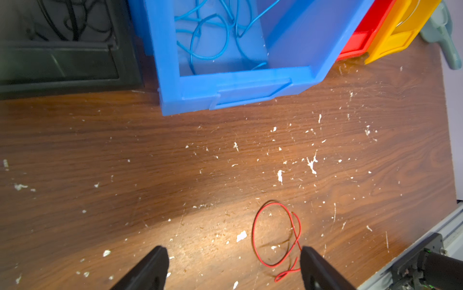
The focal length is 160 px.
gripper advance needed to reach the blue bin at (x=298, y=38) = 13 centimetres
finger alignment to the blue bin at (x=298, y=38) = 7 centimetres to the right / 11 centimetres up
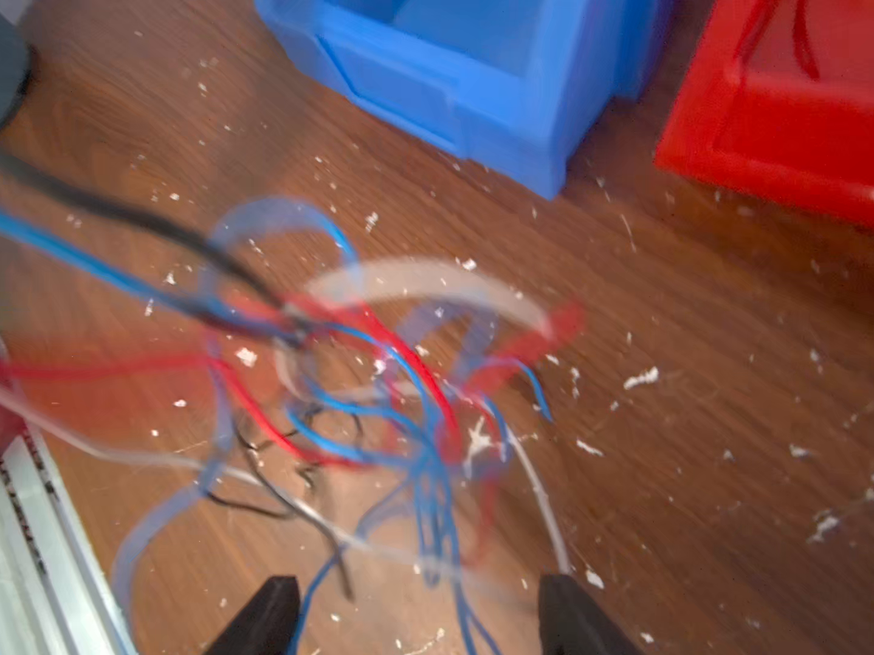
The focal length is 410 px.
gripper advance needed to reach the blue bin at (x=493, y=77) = 10 centimetres
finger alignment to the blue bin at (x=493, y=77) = 3 centimetres to the right / 11 centimetres up
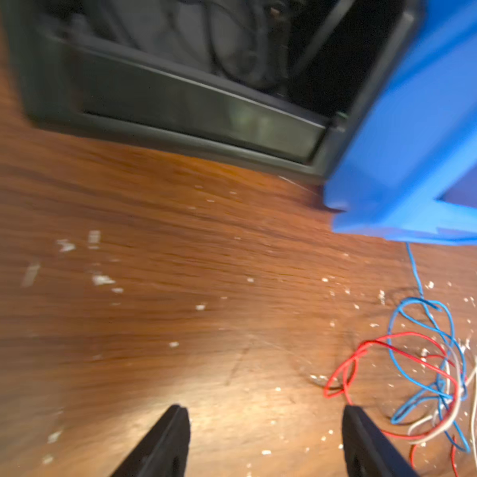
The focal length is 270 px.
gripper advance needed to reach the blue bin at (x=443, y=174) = 4 centimetres
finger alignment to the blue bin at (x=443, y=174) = 7 centimetres to the right / 7 centimetres up
